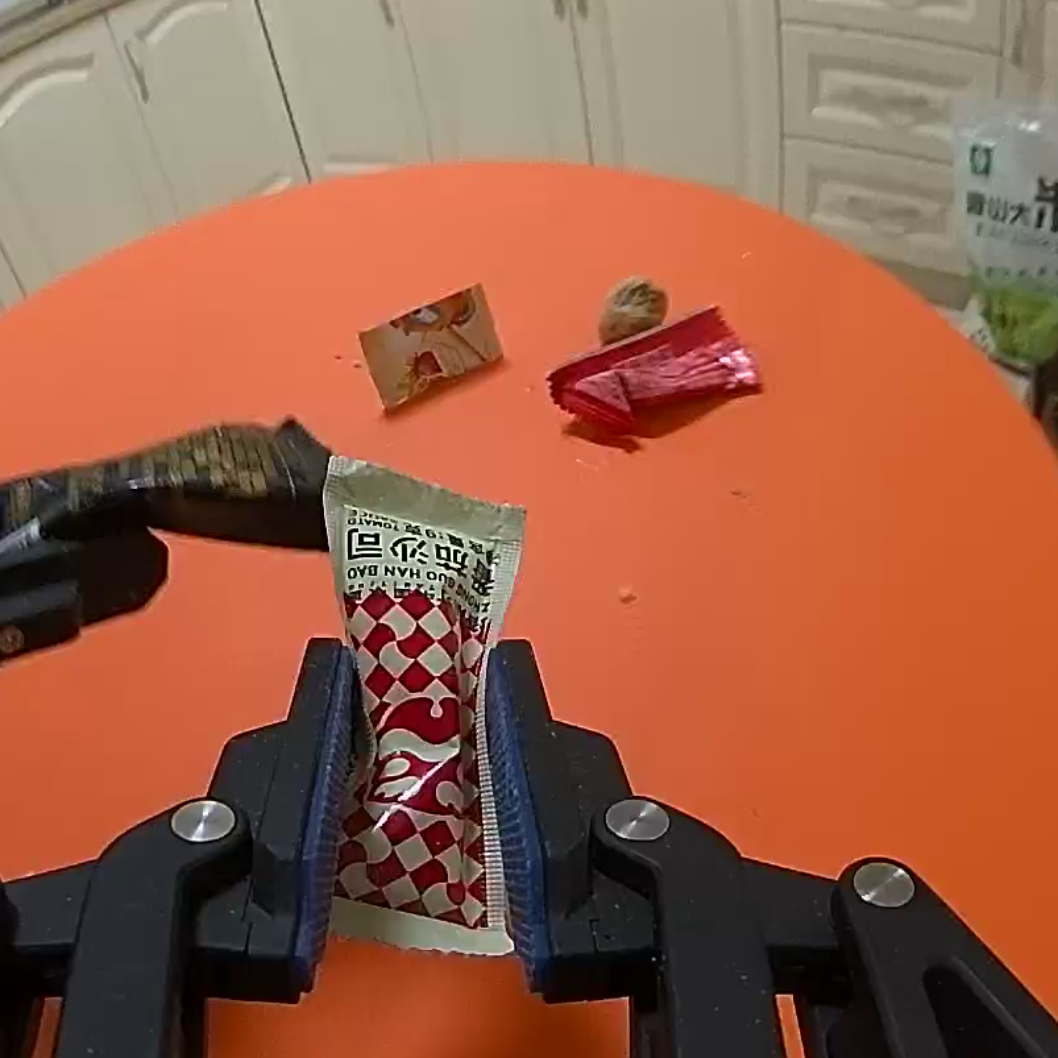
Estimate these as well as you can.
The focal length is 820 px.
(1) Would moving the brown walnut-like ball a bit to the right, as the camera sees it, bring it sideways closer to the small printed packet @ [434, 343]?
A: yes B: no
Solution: B
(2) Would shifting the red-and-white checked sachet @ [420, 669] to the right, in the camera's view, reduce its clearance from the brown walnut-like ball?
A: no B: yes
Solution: B
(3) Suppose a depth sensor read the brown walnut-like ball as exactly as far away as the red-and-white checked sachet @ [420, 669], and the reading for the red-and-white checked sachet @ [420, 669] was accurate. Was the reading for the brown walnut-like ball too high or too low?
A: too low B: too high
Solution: A
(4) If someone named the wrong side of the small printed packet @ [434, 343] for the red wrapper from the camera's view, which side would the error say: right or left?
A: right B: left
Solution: B
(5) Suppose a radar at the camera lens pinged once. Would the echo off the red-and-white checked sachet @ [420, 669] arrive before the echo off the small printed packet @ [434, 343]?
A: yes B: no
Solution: A
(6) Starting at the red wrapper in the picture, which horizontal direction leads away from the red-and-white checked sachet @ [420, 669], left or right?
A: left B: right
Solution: B
